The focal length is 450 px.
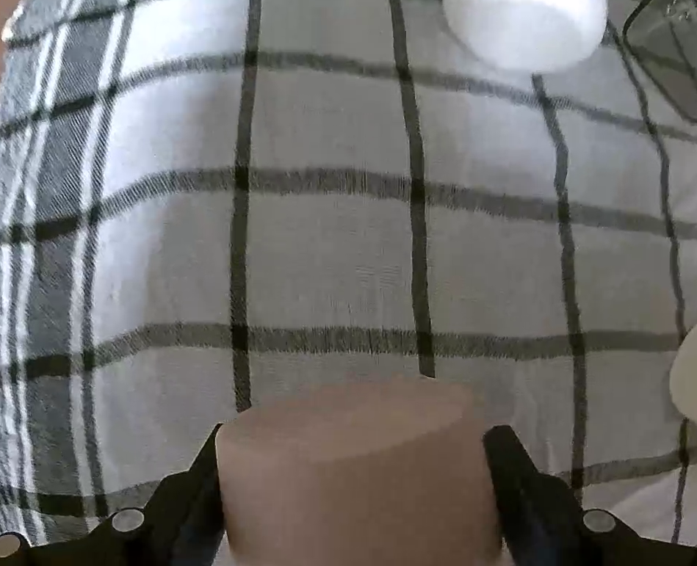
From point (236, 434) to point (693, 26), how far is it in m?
0.328

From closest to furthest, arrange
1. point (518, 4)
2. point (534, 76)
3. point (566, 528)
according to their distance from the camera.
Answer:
1. point (566, 528)
2. point (518, 4)
3. point (534, 76)

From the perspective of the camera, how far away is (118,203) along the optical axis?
5.86 inches

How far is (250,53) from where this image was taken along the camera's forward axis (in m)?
0.163

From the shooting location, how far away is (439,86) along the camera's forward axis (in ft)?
0.544

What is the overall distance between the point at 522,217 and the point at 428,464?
112 millimetres

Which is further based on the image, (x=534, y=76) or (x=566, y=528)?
(x=534, y=76)

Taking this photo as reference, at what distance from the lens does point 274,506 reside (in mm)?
76

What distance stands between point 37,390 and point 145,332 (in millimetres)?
53

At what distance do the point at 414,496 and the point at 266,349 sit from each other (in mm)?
82

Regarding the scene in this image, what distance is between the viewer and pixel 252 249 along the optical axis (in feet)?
0.490

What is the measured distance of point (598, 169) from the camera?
166 millimetres

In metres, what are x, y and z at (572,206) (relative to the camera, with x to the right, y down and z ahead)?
(0.088, -0.032, 0.162)

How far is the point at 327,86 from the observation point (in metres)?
0.162

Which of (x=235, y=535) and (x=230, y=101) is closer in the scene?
(x=235, y=535)

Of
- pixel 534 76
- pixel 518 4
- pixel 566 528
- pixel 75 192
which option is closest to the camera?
pixel 566 528

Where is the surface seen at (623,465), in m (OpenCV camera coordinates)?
(0.111, 0.072, 0.146)

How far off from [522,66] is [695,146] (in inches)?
4.30

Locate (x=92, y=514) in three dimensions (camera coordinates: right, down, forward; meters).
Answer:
(-0.096, 0.083, 0.131)

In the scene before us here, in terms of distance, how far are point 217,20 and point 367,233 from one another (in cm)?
11.6

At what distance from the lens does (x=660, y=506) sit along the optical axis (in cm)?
14.4

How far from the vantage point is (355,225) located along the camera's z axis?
0.153 meters

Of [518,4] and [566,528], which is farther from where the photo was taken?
[518,4]
